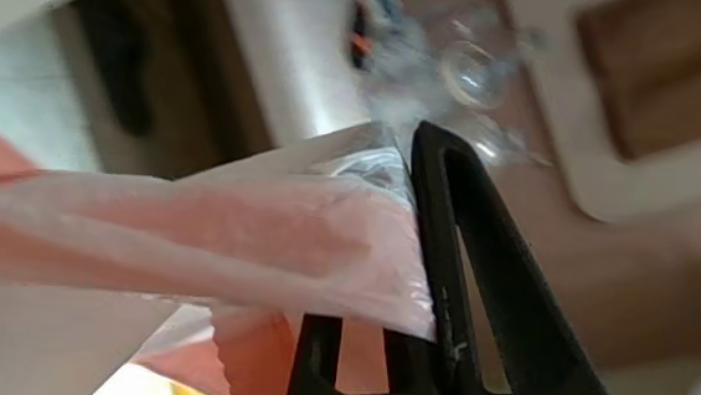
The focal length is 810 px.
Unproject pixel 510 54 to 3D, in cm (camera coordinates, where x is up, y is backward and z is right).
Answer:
(20.6, -116.9, 22.5)

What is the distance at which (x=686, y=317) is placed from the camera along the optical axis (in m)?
1.159

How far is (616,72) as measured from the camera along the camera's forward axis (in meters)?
1.137

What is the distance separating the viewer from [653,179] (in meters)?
1.147

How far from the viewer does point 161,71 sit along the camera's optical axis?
132.8cm

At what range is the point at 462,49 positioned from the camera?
3.771ft

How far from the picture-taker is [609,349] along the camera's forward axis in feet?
3.934

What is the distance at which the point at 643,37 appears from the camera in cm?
111.9

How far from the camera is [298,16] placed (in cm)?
99.1

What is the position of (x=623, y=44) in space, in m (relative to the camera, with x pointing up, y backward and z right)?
(0.212, -1.129, 0.373)

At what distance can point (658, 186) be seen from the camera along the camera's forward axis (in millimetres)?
1146

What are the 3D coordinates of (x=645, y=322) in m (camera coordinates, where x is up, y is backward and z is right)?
(-0.179, -1.177, 0.419)
